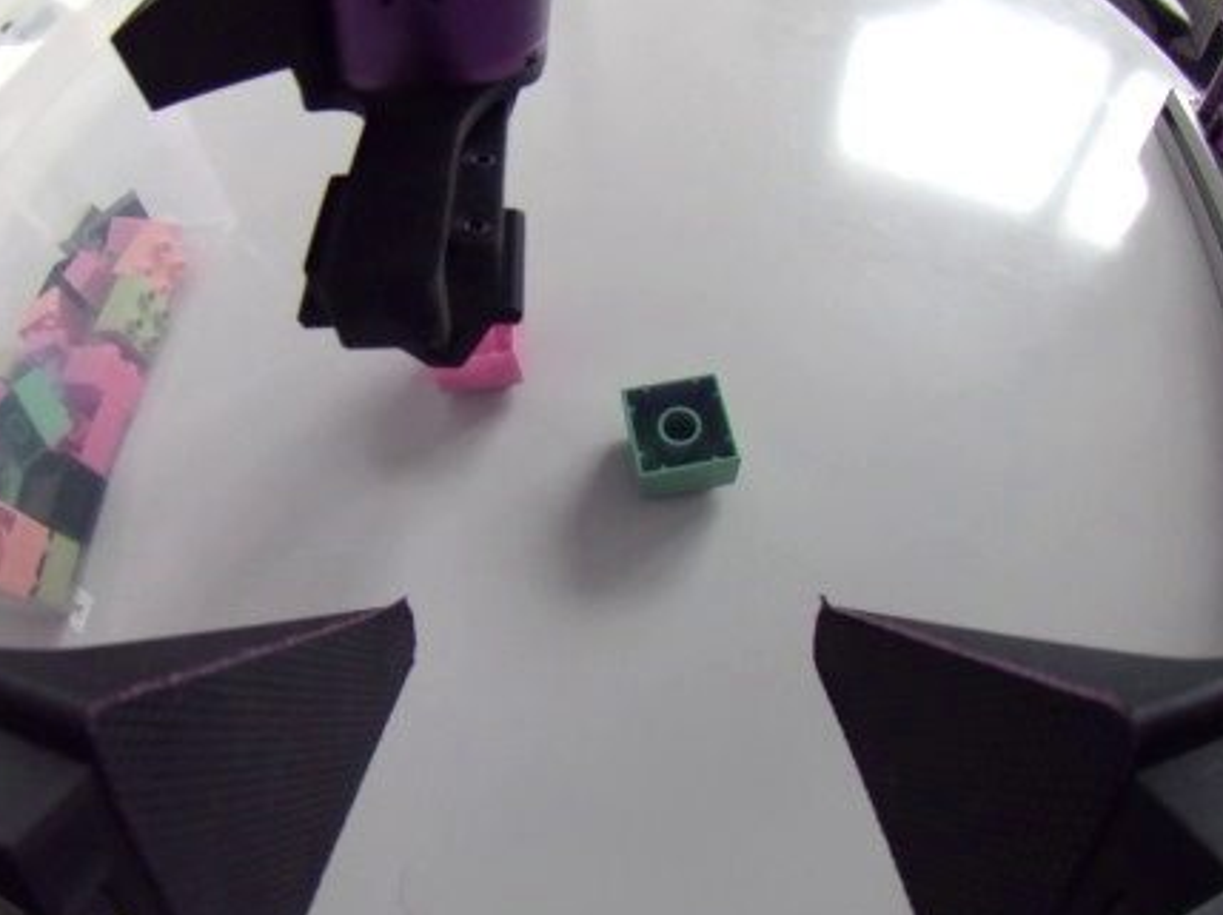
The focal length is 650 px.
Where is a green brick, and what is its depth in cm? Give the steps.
Location: (679, 431)
Edges: (628, 445), (732, 428)
Apparent size = sqrt((732 - 628)^2 + (445 - 428)^2) = 105 px
True size: about 3.3 cm
Distance = focal length * true size / apparent size = 650 * 3.3 / 105 = 20.4 cm
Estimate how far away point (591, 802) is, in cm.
17.2
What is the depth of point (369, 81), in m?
0.119
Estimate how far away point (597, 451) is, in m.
0.221
